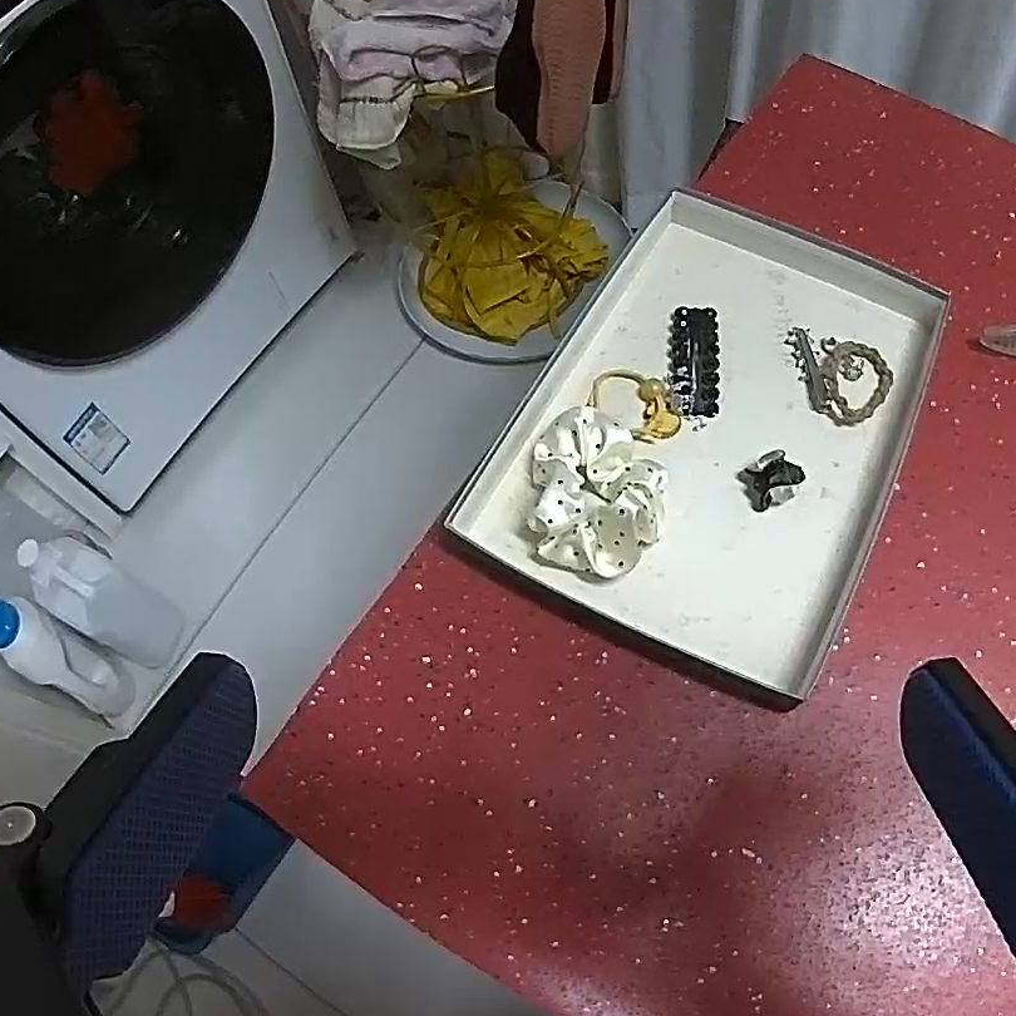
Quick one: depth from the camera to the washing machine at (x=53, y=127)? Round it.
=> roughly 65 centimetres
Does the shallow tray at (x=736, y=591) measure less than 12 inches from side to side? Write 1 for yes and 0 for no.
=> 1
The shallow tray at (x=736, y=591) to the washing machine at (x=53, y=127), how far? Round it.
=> roughly 81 centimetres
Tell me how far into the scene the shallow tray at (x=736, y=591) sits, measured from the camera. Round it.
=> roughly 41 centimetres
